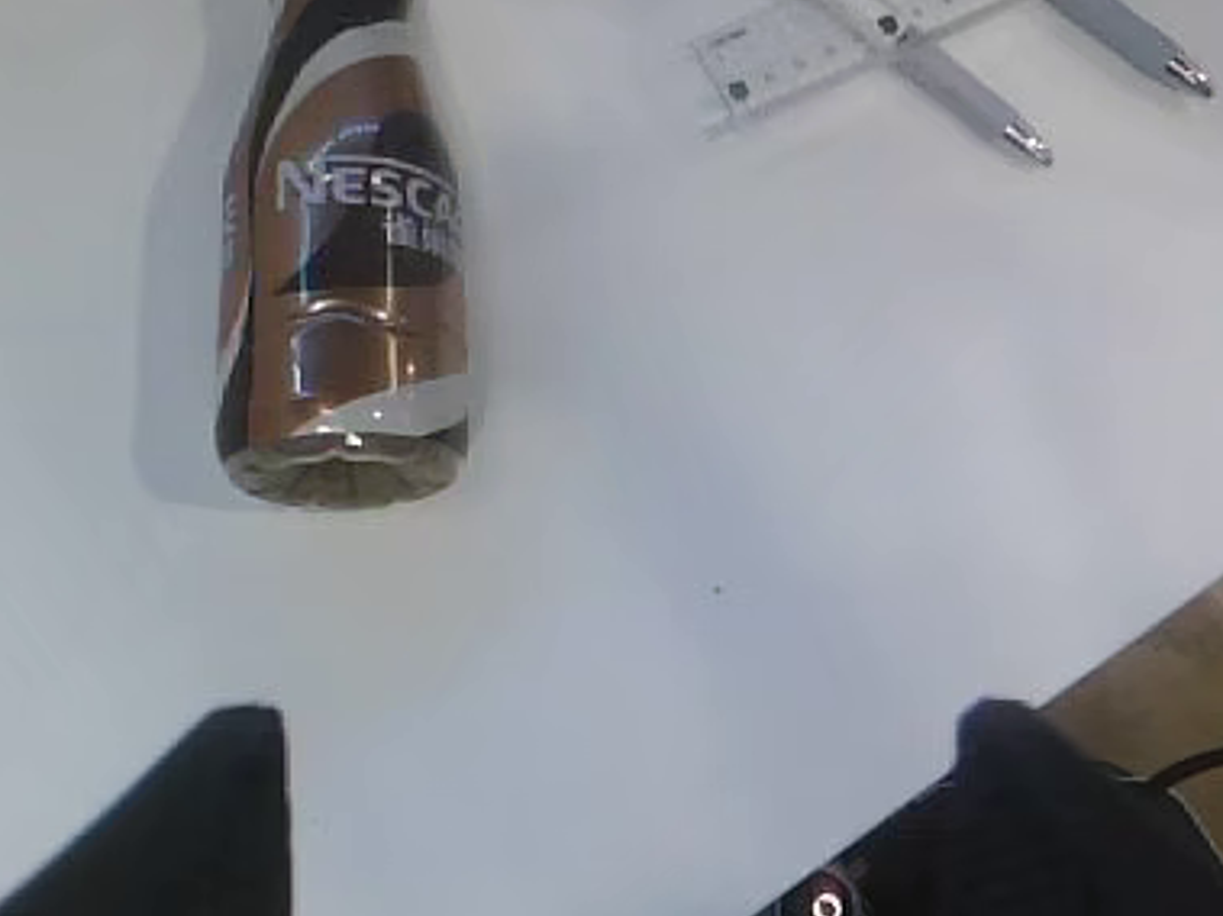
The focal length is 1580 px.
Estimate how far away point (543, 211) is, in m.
0.43
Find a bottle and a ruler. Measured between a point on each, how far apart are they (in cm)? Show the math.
Bottle: at (343, 346), depth ≈ 34.8 cm
Ruler: at (766, 62), depth ≈ 43.9 cm
Offset across the image ≈ 13.1 cm
Depth offset = 43.9 - 34.8 = 9.1 cm
Straight-line distance = sqrt(offset across the image^2 + depth offset^2) = sqrt(13.1^2 + 9.1^2) = 16.0 cm
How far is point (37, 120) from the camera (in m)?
0.41
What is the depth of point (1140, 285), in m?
0.45
